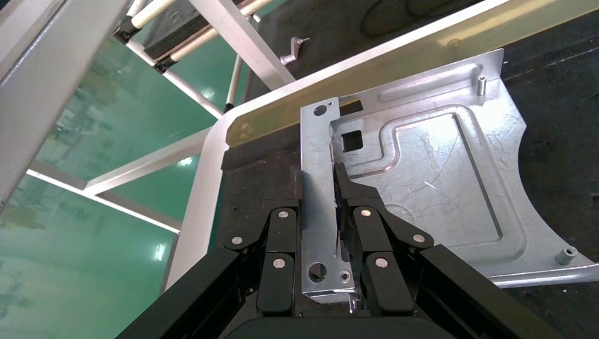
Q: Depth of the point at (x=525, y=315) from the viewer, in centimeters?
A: About 7.6 cm
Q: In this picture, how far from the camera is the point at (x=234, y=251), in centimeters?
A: About 10.3 cm
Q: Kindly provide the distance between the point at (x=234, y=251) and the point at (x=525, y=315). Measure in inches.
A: About 3.3 in
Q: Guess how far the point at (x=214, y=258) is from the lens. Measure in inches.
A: About 3.9 in
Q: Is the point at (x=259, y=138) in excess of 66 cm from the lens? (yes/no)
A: No
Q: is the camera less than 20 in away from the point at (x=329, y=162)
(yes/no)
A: Yes
